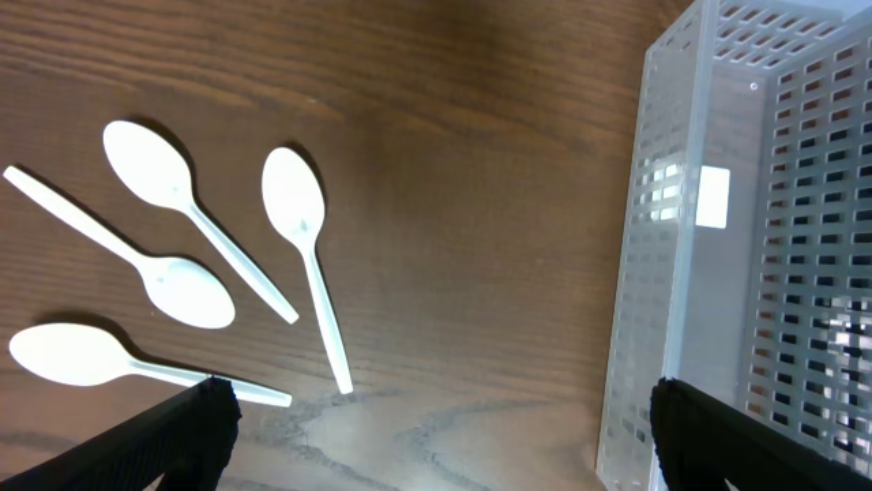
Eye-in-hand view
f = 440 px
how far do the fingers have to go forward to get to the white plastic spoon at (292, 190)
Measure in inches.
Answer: roughly 8.3 in
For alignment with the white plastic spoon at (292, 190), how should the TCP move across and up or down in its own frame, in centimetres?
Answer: 9.8 cm left and 2.4 cm down
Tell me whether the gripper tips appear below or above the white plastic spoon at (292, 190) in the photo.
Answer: below
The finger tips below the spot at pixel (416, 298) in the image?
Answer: yes
